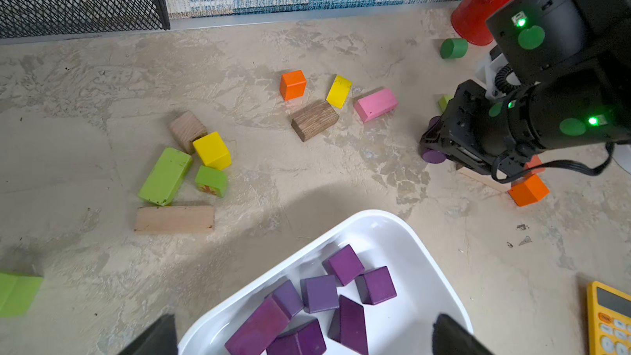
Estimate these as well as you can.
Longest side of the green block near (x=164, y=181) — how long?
End to end, the green block near (x=164, y=181) spans about 2.3 inches.
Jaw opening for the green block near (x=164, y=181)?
The green block near (x=164, y=181) is roughly 1.3 inches across.
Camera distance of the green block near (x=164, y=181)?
The green block near (x=164, y=181) lies at roughly 11.0 inches from the camera.
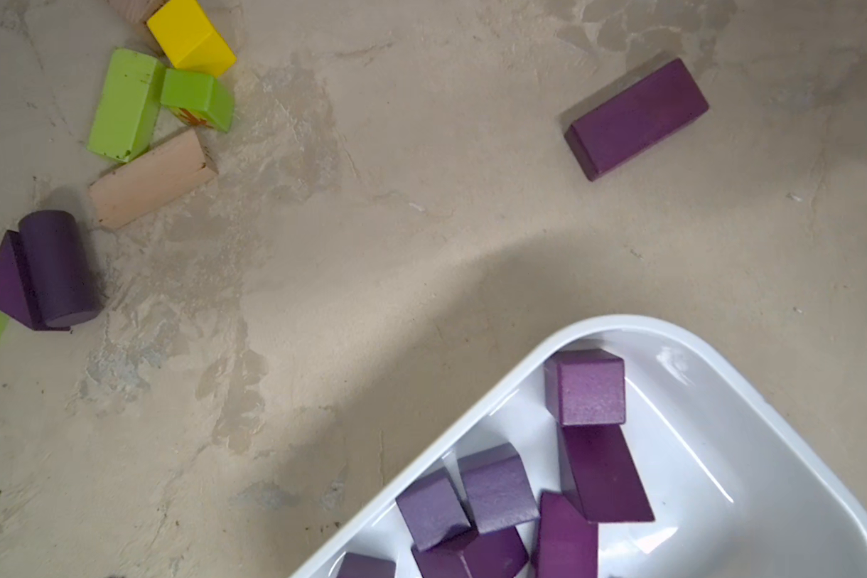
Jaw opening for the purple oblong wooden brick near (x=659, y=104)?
The purple oblong wooden brick near (x=659, y=104) is roughly 1.1 inches across.
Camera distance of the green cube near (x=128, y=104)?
The green cube near (x=128, y=104) lies at roughly 11.0 inches from the camera.
